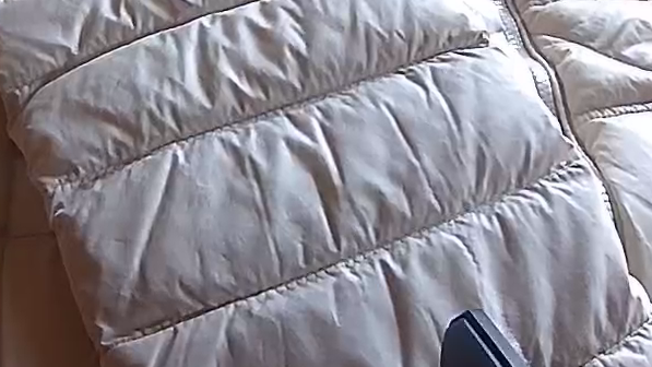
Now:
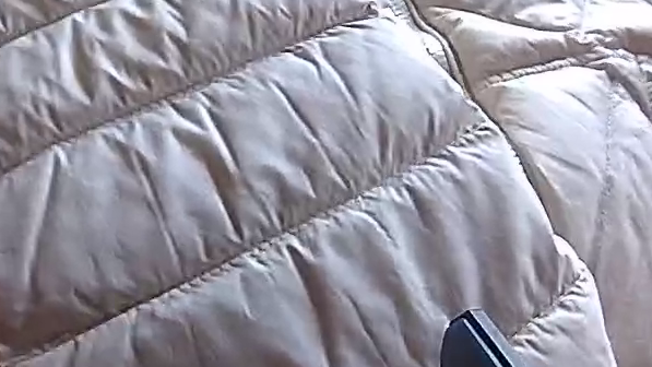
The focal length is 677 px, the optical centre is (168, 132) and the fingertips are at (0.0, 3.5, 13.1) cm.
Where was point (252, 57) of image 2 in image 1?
[366, 76]
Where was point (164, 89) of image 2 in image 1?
[281, 99]
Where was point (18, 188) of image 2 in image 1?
[135, 181]
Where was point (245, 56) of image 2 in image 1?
[359, 74]
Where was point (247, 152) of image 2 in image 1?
[352, 167]
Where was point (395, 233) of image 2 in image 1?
[481, 259]
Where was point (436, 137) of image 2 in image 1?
[530, 169]
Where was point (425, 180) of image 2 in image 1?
[515, 211]
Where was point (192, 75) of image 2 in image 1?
[308, 89]
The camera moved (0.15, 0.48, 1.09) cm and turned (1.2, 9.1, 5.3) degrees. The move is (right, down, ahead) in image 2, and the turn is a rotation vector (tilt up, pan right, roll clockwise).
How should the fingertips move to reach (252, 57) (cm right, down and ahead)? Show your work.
Same point in image 1: (366, 76)
Lens distortion: small
Corrected for the turn = (366, 76) rotated by (-1.2, -9.1, -5.3) degrees = (248, 79)
Shift in y = 79 - 57 = 22 px
Pixels from centre = 79 - 132 = -53 px
Depth = (focal length * move down - pixels from centre * move ahead) / shift = (677 * 0.48 - (-53) * 1.09) / 22 = (324.96 - (-57.77)) / 22 = 382.73 / 22 = 17.4 cm
Right of the camera = (x - centre x) * depth / focal length = (252 - 168) * 17.4 / 677 = 2.2 cm
Down from the camera = (y - centre y) * depth / focal length = (57 - 132) * 17.4 / 677 = -1.9 cm
From the fingertips = (right, down, depth) - fingertips = (2.2, -1.9, 17.4) - (0.0, 3.5, 13.1) = (2.2, -5.4, 4.3) cm
Would the fingertips close on that exact spot? no
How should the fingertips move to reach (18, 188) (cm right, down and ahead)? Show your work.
Same point in image 1: (135, 181)
Lens distortion: small
Corrected for the turn = (135, 181) rotated by (-1.2, -9.1, -5.3) degrees = (31, 204)
Shift in y = 204 - 188 = 16 px
Pixels from centre = 204 - 132 = 72 px
Depth = (focal length * move down - pixels from centre * move ahead) / shift = (677 * 0.48 - 72 * 1.09) / 16 = (324.96 - 78.48) / 16 = 246.48 / 16 = 15.4 cm
Right of the camera = (x - centre x) * depth / focal length = (18 - 168) * 15.4 / 677 = -3.4 cm
Down from the camera = (y - centre y) * depth / focal length = (188 - 132) * 15.4 / 677 = 1.3 cm
From the fingertips = (right, down, depth) - fingertips = (-3.4, 1.3, 15.4) - (0.0, 3.5, 13.1) = (-3.4, -2.2, 2.3) cm
Would the fingertips close on that exact spot? no
